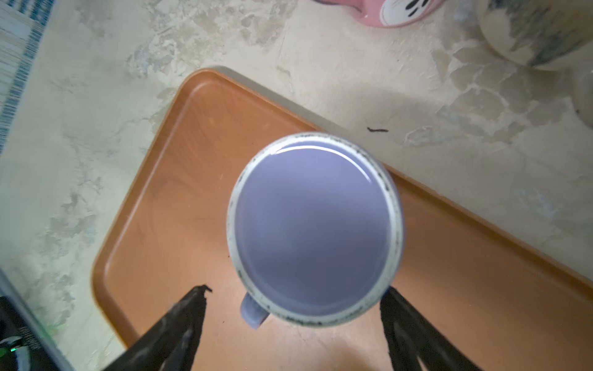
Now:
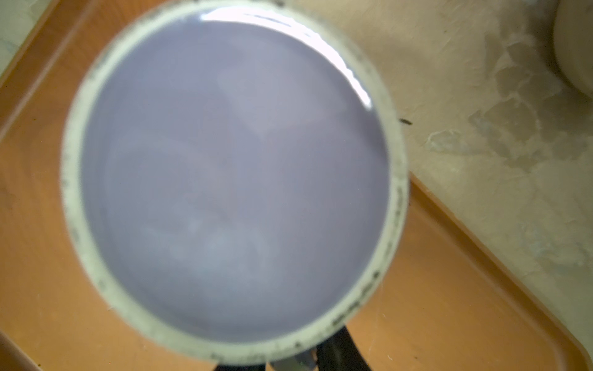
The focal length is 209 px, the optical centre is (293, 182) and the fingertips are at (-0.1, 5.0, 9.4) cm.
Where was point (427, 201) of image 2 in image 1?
[417, 189]
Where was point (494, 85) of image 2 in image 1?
[451, 84]
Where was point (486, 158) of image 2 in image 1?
[463, 141]
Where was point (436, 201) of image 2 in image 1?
[424, 188]
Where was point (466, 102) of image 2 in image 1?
[430, 103]
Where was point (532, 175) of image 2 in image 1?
[515, 145]
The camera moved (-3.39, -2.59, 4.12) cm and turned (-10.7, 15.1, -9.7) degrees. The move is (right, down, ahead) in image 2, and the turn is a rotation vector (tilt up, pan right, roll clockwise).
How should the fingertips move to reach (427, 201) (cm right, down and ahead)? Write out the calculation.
In image 1: (417, 189)
Lens distortion: small
Corrected for the turn = (417, 189) rotated by (10.7, -15.1, 9.7) degrees = (352, 165)
Parallax in x = 352 - 427 = -75 px
Pixels from centre = 352 - 293 = 59 px
Depth = (focal length * move right - pixels from centre * move ahead) / parallax = (209 * (-3.39) - 59 * 4.12) / (-75) = (-708.51 - 243.08) / (-75) = -951.59 / (-75) = 12.7 cm
Right of the camera: about 8.2 cm
Down from the camera: about 1.0 cm
From the fingertips = (right, down, depth) - fingertips = (8.2, 1.0, 12.7) - (-0.1, 5.0, 9.4) = (8.3, -4.0, 3.3) cm
Between the fingers? no
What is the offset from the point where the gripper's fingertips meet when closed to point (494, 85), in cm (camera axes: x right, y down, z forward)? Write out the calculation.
In image 1: (451, 84)
Lens distortion: small
Corrected for the turn = (451, 84) rotated by (10.7, -15.1, 9.7) degrees = (403, 75)
Parallax in x = 403 - 494 = -91 px
Pixels from centre = 403 - 293 = 110 px
Depth = (focal length * move right - pixels from centre * move ahead) / parallax = (209 * (-3.39) - 110 * 4.12) / (-91) = (-708.51 - 453.2) / (-91) = -1161.71 / (-91) = 12.8 cm
Right of the camera: about 12.4 cm
Down from the camera: about -5.6 cm
From the fingertips = (right, down, depth) - fingertips = (12.4, -5.6, 12.8) - (-0.1, 5.0, 9.4) = (12.5, -10.6, 3.4) cm
Between the fingers? no
